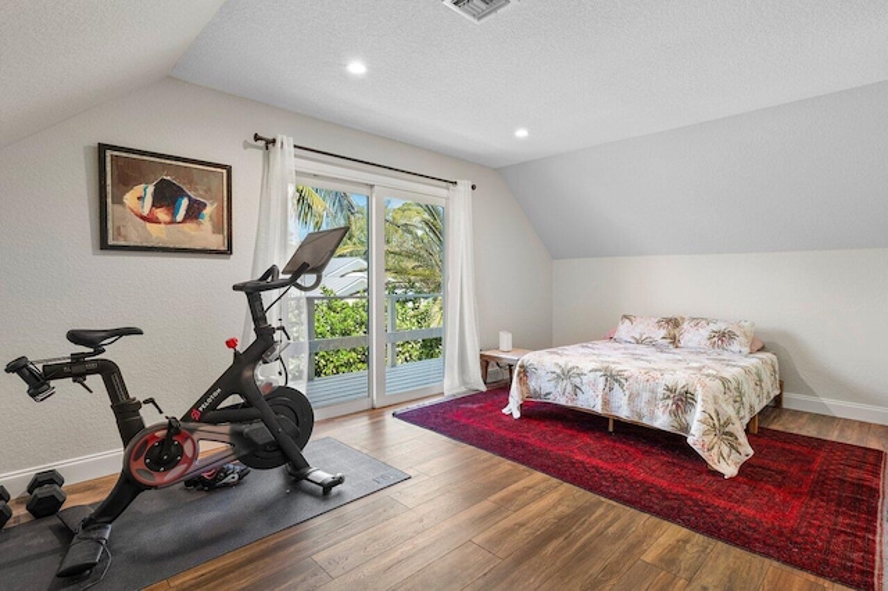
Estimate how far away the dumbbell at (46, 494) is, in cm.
226.0
